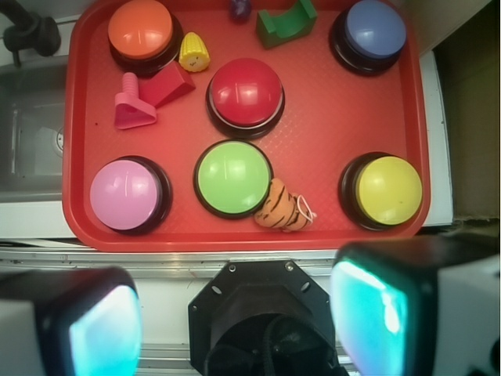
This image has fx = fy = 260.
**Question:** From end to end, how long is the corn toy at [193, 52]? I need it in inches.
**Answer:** 1.6 in

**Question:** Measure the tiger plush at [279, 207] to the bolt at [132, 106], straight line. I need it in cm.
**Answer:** 17.8 cm

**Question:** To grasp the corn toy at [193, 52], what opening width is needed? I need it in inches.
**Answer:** 1.1 in

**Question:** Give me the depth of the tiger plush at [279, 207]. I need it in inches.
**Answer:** 9.9 in

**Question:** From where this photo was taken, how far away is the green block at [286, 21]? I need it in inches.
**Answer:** 11.2 in

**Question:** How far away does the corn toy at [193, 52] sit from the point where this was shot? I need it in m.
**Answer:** 0.263 m

